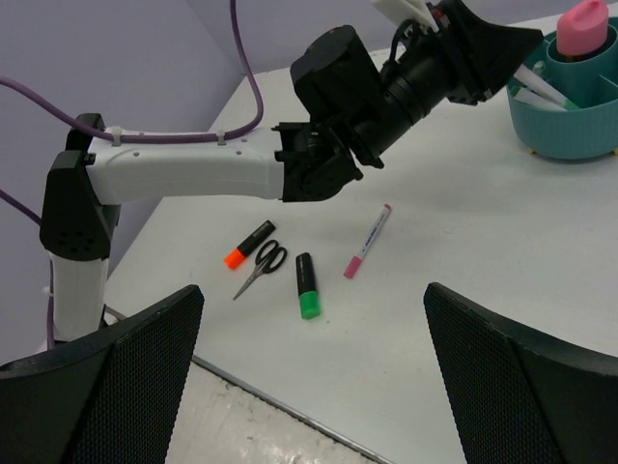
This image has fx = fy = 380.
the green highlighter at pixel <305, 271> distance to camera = 55.2 centimeters.
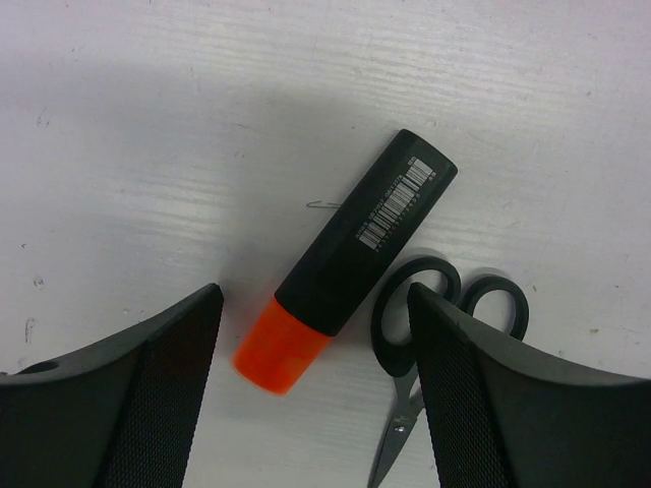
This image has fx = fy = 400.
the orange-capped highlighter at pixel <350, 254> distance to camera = 13.2 centimeters.
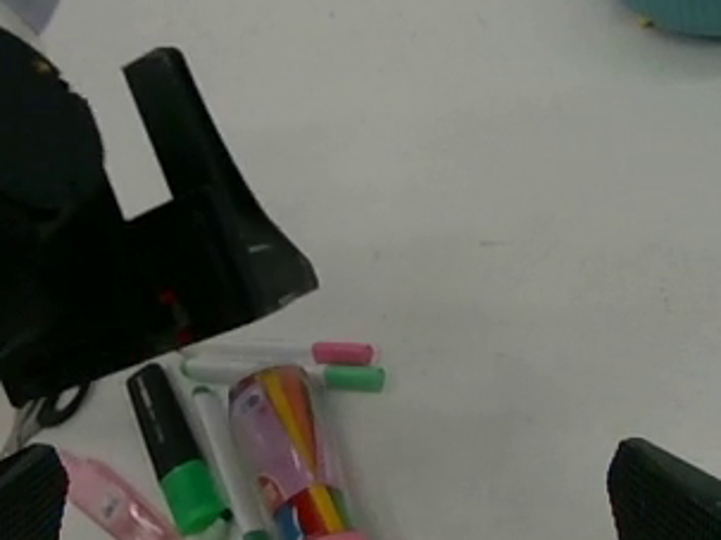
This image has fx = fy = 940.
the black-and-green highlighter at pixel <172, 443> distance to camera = 50.0 centimeters.
